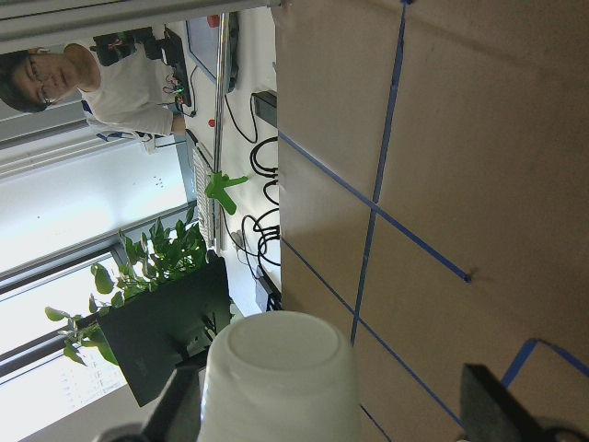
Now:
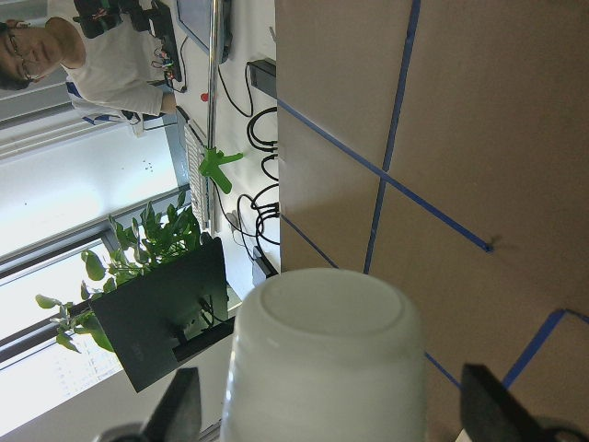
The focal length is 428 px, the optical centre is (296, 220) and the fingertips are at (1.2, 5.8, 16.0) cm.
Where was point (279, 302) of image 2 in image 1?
[242, 342]
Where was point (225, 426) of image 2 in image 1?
[200, 440]
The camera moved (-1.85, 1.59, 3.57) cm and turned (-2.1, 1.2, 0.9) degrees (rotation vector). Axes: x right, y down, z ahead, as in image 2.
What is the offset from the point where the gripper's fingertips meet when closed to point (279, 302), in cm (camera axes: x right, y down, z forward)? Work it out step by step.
Same point in image 1: (242, 342)
Lens distortion: small
With the camera's turn undone = (242, 342) rotated by (2.1, -1.2, -0.9) degrees = (235, 326)
Parallax in x = 235 - 279 = -44 px
Pixels from centre = 235 - 296 = -61 px
Depth = (focal length × move right - pixels from centre × move ahead) / parallax = (428 × (-1.85) - (-61) × 3.57) / (-44) = (-791.8 - (-217.77)) / (-44) = -574.03 / (-44) = 13.0 cm
Right of the camera = (x - centre x) × depth / focal length = (279 - 296) × 13.0 / 428 = -0.5 cm
Down from the camera = (y - centre y) × depth / focal length = (302 - 220) × 13.0 / 428 = 2.5 cm
Offset = (right, down, depth) - fingertips = (-0.5, 2.5, 13.0) - (1.2, 5.8, 16.0) = (-1.7, -3.3, -3.0) cm
Between the fingers? no
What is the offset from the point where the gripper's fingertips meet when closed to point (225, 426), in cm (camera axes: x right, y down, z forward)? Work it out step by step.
Same point in image 1: (200, 440)
Lens distortion: small
With the camera's turn undone = (200, 440) rotated by (2.1, -1.2, -0.9) degrees = (196, 423)
Parallax in x = 196 - 225 = -29 px
Pixels from centre = 196 - 296 = -100 px
Depth = (focal length × move right - pixels from centre × move ahead) / parallax = (428 × (-1.85) - (-100) × 3.57) / (-29) = (-791.8 - (-357)) / (-29) = -434.8 / (-29) = 15.0 cm
Right of the camera = (x - centre x) × depth / focal length = (225 - 296) × 15.0 / 428 = -2.5 cm
Down from the camera = (y - centre y) × depth / focal length = (426 - 220) × 15.0 / 428 = 7.2 cm
Offset = (right, down, depth) - fingertips = (-2.5, 7.2, 15.0) - (1.2, 5.8, 16.0) = (-3.7, 1.4, -1.0) cm
Between the fingers? maybe
